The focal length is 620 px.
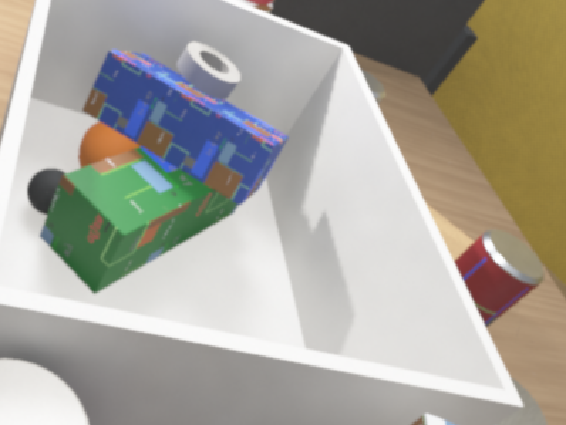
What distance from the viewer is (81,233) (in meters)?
0.460

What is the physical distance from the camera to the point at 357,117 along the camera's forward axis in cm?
58.1

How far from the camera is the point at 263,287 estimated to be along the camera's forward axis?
585 millimetres

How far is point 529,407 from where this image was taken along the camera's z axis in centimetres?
60.6

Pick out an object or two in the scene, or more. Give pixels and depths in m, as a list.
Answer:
- box (127, 215): 0.454 m

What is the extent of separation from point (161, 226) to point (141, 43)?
0.678 ft

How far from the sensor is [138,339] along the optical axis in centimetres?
26.9

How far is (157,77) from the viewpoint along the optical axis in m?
0.501

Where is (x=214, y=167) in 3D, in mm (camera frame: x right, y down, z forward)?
(-58, -37, 508)

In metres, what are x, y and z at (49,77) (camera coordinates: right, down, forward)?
(-0.233, -0.135, 0.597)

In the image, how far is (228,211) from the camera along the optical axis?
61.7cm

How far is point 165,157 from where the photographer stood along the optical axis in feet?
1.682
